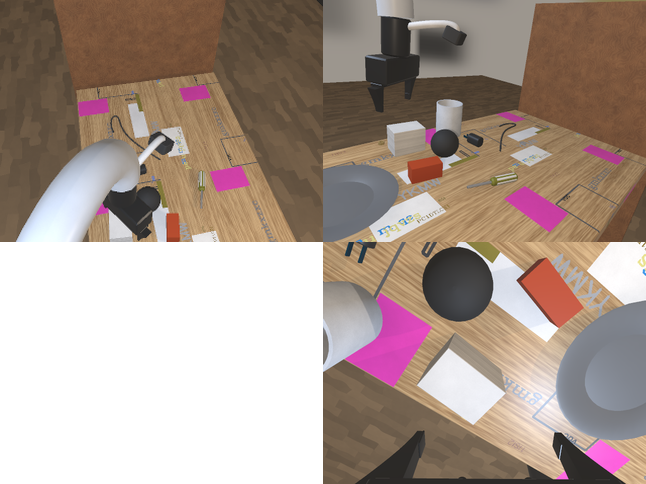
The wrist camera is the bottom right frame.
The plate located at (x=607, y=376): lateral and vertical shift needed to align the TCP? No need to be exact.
Right by 15 centimeters, then up by 0 centimeters
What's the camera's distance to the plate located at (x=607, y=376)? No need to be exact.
Roughly 28 centimeters
